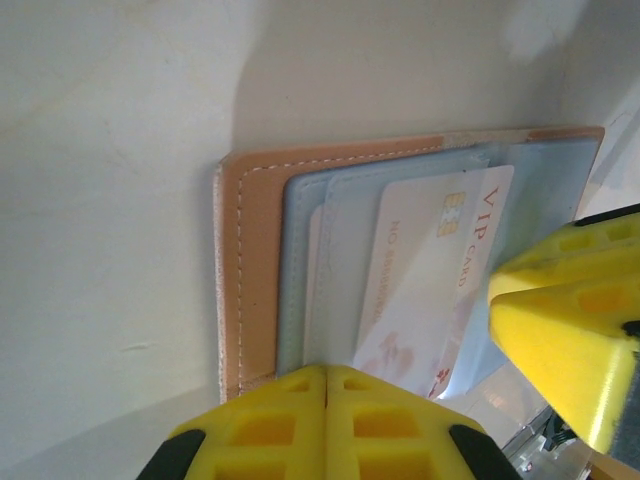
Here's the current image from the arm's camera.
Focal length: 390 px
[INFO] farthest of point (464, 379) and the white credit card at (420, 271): point (464, 379)
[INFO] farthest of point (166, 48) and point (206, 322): point (206, 322)
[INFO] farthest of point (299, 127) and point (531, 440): point (531, 440)
